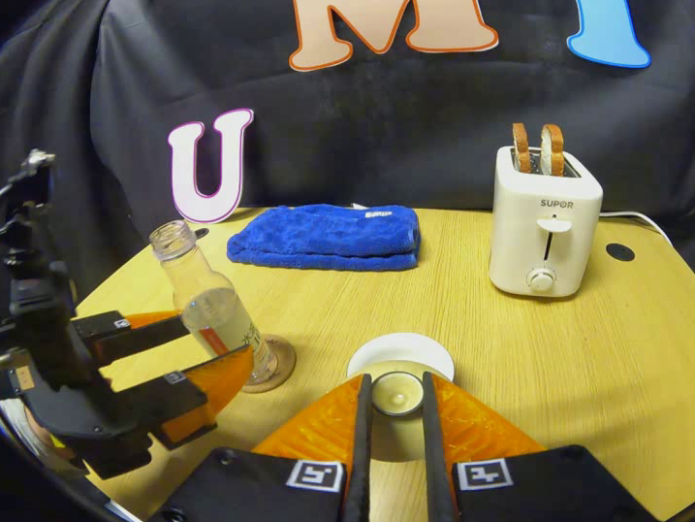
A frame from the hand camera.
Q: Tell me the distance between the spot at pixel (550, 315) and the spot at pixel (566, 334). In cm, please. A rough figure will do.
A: 4 centimeters or so.
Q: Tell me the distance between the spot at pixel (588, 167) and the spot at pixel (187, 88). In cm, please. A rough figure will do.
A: 94 centimeters or so.
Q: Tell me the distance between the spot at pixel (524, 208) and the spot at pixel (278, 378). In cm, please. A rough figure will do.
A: 33 centimeters or so.
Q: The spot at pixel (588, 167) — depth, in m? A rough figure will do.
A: 0.40 meters.
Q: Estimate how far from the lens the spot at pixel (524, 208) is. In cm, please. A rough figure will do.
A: I'd say 28 centimeters.
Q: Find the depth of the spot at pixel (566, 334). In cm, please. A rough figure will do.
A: Estimated at 28 centimeters.
